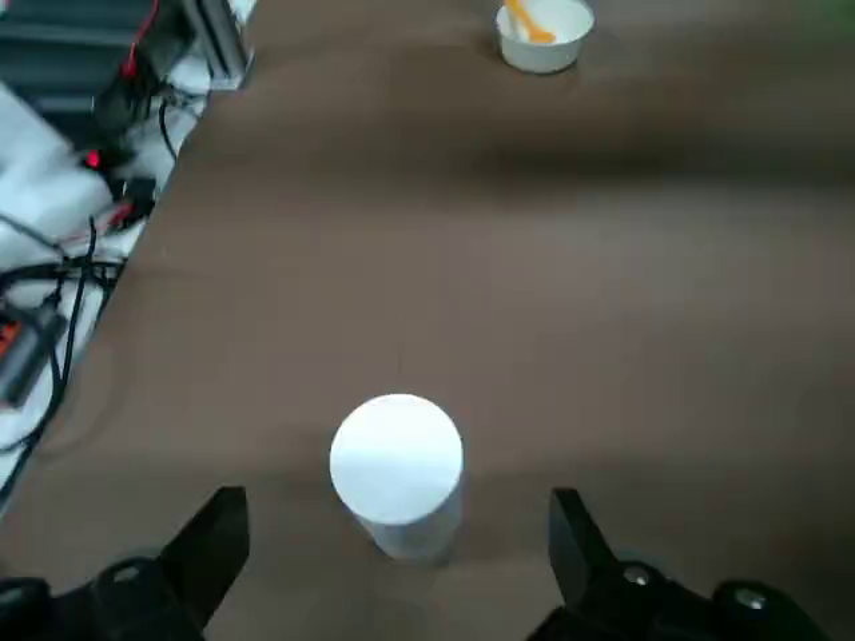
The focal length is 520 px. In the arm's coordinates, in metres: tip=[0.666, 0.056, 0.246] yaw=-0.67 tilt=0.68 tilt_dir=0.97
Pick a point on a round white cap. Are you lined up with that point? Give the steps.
Round white cap: at (396, 453)
Going straight down, the gripper lands at: (427, 548)
Error right in the image ~ -0.012 m
Error up in the image ~ 0.034 m
Image right, in the arm's axes = (cos(yaw), sin(yaw)) = (cos(-0.67), sin(-0.67)) = (0.784, -0.621)
Image up, in the arm's axes = (-sin(yaw), cos(yaw)) = (0.621, 0.784)
Move = error right * image right + error up * image up = -0.012 * (0.784, -0.621) + 0.034 * (0.621, 0.784) = (0.012, 0.034) m
New position = tip + move = (0.666, 0.056) + (0.012, 0.034) = (0.678, 0.090) m
Length of the move = sqrt(0.012**2 + 0.034**2) = 0.036 m
Lined up (within 0.02 m)? 0.036 >= 0.02, so no
